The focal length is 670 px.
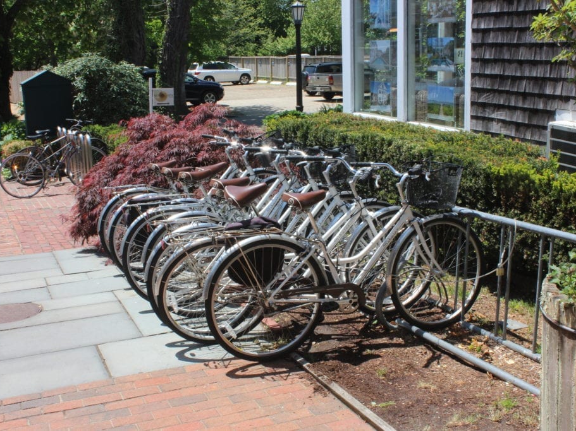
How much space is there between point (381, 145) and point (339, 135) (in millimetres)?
791

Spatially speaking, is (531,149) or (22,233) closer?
(531,149)

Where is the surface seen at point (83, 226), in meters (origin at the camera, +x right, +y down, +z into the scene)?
(-2.28, 0.13, 7.50)

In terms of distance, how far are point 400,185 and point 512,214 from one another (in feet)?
4.10

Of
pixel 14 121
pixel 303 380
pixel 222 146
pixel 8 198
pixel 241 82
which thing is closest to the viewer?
pixel 303 380

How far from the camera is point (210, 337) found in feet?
16.4

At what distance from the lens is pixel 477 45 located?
8.69m

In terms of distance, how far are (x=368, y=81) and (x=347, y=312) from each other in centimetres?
668

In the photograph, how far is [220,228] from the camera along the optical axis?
481cm

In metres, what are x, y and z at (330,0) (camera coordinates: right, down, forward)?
(2.92, -14.89, 46.55)

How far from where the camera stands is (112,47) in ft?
66.0

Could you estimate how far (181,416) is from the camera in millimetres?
3977

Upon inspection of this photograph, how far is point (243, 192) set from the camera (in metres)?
4.89

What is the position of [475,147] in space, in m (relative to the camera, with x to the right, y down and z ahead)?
(1.85, -0.67, 6.64)

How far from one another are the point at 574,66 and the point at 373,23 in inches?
250

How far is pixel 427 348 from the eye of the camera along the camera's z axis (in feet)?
15.7

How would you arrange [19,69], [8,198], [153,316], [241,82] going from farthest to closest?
1. [241,82]
2. [19,69]
3. [8,198]
4. [153,316]

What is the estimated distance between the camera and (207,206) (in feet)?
18.4

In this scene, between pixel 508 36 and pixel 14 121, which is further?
pixel 14 121

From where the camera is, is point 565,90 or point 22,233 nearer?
point 565,90

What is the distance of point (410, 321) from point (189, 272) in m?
1.66

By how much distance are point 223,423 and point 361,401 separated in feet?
2.75

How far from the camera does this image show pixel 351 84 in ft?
38.8
